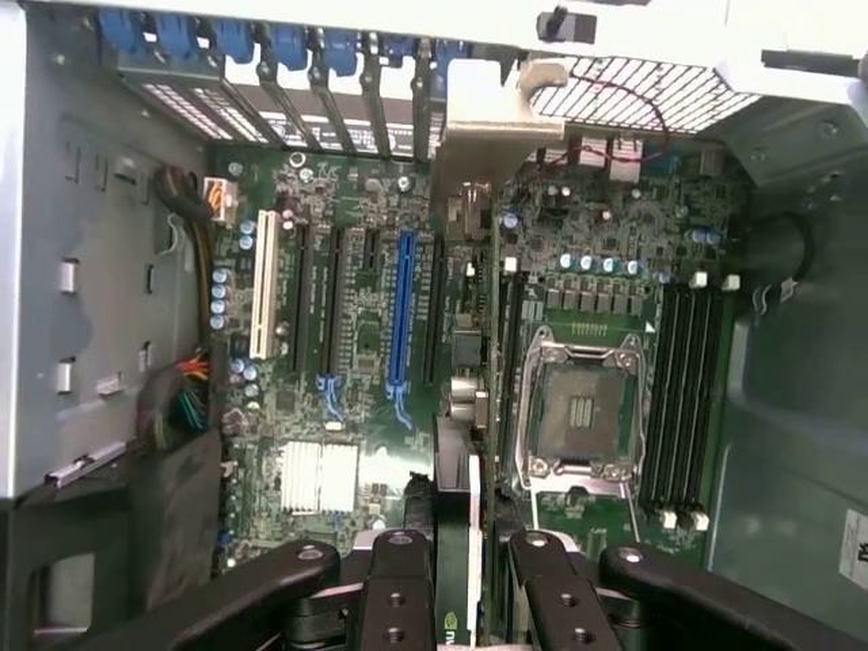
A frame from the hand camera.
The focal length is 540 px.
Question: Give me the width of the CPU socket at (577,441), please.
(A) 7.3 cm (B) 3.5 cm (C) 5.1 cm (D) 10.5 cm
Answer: A

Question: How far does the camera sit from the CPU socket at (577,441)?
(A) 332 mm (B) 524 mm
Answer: A

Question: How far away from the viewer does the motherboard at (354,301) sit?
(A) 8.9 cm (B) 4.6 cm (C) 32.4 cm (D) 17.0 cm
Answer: C

